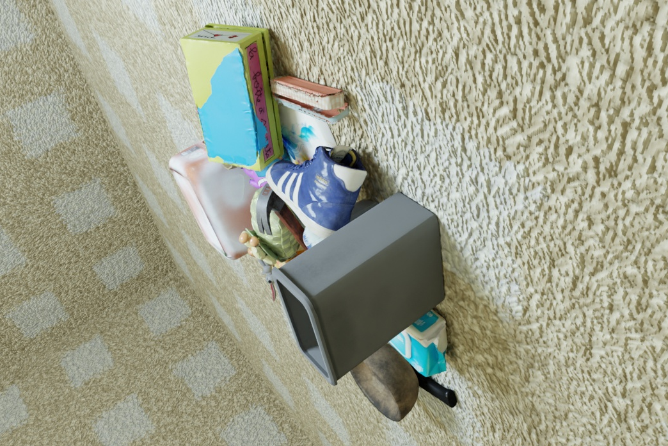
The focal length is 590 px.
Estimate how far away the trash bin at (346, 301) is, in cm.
83.9
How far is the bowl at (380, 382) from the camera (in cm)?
115.2
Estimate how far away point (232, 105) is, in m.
0.92
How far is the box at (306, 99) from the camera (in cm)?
87.5
